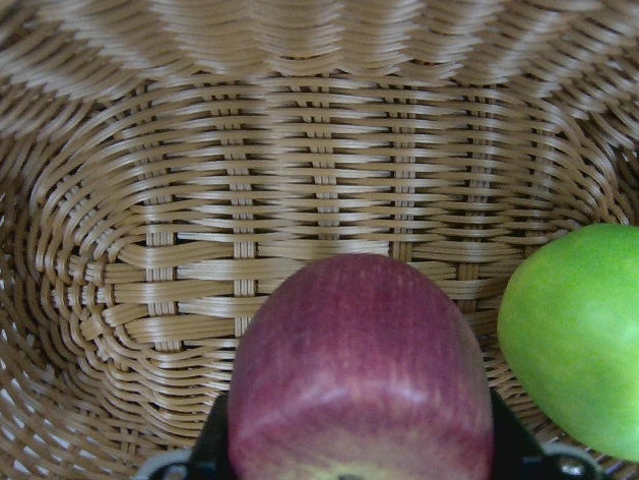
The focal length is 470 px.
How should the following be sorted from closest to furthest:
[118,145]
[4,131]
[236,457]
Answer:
[236,457]
[4,131]
[118,145]

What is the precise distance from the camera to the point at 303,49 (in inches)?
6.47

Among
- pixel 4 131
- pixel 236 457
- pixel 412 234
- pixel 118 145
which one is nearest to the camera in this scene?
pixel 236 457

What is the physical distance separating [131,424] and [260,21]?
6.98 inches

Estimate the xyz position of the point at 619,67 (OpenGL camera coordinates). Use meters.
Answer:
(0.104, 0.060, -0.163)

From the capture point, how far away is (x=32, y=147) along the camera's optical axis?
0.554 feet

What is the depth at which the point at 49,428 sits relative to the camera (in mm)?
194

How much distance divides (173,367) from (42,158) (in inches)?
3.86

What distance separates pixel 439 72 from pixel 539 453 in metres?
0.132

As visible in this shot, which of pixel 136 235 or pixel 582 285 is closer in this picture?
pixel 582 285

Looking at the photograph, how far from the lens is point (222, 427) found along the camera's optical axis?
0.403 feet

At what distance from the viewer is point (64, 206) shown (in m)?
0.181

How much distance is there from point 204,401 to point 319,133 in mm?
127

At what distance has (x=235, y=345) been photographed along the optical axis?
202mm

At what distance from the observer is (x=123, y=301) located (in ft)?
0.639

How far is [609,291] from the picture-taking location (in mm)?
152

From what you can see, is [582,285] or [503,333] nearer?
[582,285]

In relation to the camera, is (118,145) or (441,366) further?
(118,145)

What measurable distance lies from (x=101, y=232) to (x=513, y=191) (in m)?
0.169

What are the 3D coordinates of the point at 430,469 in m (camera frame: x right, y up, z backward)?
(0.025, -0.053, -0.108)

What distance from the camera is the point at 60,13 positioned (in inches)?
4.89

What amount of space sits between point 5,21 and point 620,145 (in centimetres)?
22.2

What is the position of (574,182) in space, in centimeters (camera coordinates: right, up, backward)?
(10.9, 2.5, -20.2)
